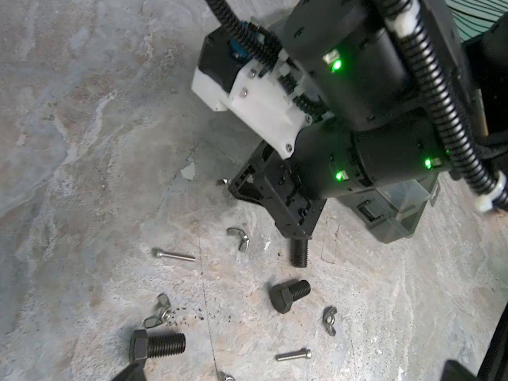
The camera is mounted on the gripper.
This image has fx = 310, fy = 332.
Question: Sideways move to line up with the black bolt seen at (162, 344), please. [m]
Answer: Left: 0.107 meters.

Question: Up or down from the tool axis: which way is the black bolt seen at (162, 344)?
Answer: Down.

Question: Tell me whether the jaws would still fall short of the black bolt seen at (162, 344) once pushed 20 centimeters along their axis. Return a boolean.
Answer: False

